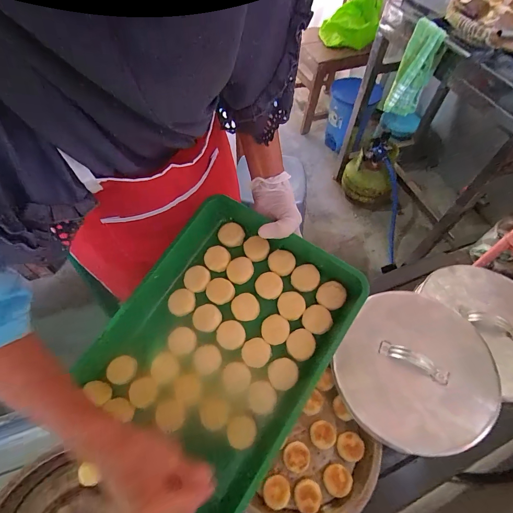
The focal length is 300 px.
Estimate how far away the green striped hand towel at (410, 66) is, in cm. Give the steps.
Edges: (435, 23), (394, 114)
True size ~ 32.0 cm
Size in pixels = sqrt((435 - 394)**2 + (114 - 23)**2) = 100 px
Depth = focal length * true size / size in pixels = 300 * 32.0 / 100 = 96.0 cm
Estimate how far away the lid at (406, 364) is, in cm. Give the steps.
Edges: (334, 374), (498, 374)
True size ~ 27.7 cm
Size in pixels = 498 - 334 = 164 px
Depth = focal length * true size / size in pixels = 300 * 27.7 / 164 = 50.7 cm
